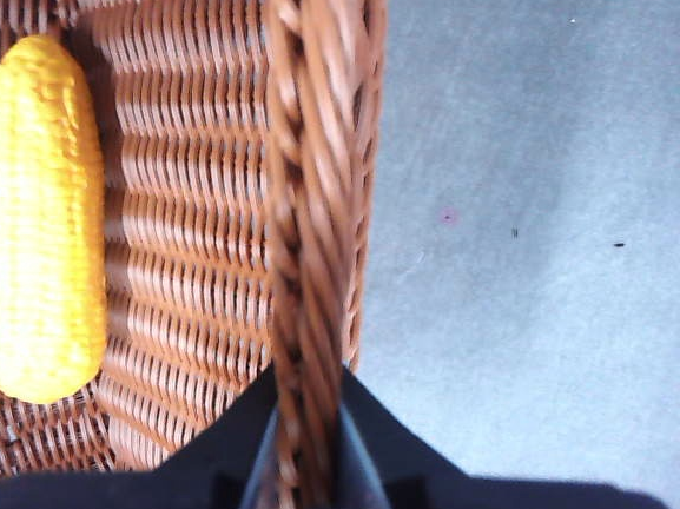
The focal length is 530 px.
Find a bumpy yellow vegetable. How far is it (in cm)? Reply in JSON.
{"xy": [45, 337], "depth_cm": 20.3}
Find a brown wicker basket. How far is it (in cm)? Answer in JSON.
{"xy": [173, 59], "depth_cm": 18.6}
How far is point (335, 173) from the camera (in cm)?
9.7
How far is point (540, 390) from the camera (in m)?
0.31
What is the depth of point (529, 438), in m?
0.31
